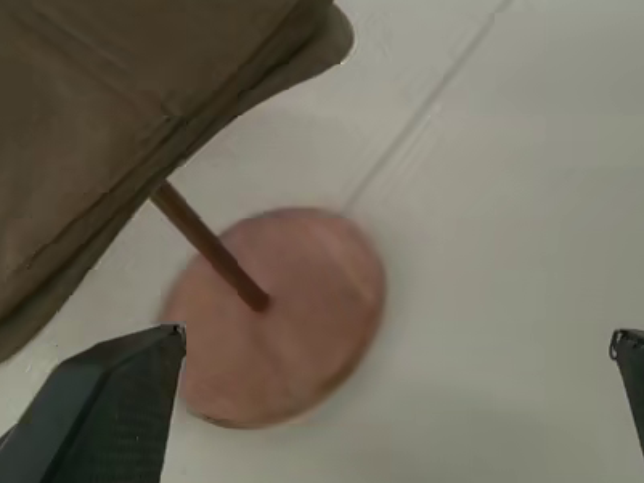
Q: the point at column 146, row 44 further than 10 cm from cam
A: Yes.
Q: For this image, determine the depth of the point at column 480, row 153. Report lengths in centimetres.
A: Its depth is about 36.1 cm.
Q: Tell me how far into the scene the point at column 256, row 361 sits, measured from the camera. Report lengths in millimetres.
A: I'd say 322 mm.
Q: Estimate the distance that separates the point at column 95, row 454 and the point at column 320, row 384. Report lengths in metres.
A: Looks like 0.239 m.
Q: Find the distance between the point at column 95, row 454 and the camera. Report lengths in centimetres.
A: Close to 6.8 cm.
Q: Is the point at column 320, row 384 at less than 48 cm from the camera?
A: Yes.
